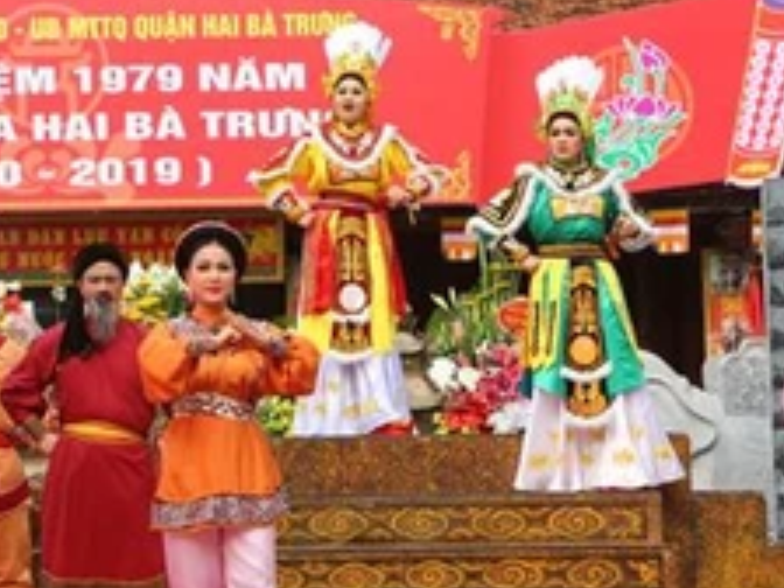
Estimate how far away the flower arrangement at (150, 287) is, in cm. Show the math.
Endpoints: (154, 262), (154, 323)
Actual size ≈ 23.2 cm
Size in the image = 323 - 262 = 61 px
Focal length ≈ 2840 px
Depth = focal length · actual size / size in the image = 2840 · 23.2 / 61 = 1080.1 cm
